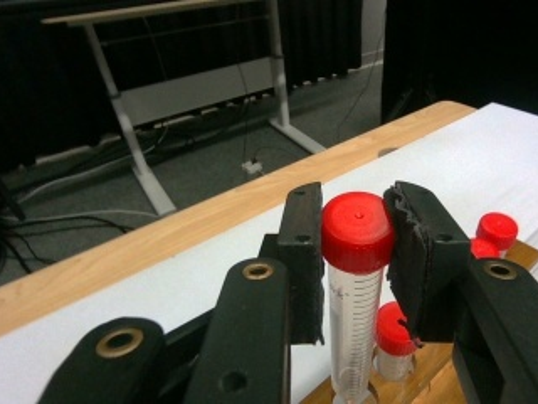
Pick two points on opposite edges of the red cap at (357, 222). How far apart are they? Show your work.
Actual span ≈ 2.1 cm
Opposite edges: (357, 192), (357, 273)
Span in the image = 273 - 192 = 81 px
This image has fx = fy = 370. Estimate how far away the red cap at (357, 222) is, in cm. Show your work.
Distance = focal length · actual span / span in the image = 370 · 2.1 / 81 = 9.6 cm
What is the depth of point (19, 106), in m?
1.619
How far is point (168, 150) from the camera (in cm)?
186.2
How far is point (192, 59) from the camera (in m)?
1.846
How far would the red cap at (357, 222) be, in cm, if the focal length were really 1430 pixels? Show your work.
Distance = focal length · actual span / span in the image = 1430 · 2.1 / 81 = 37.1 cm
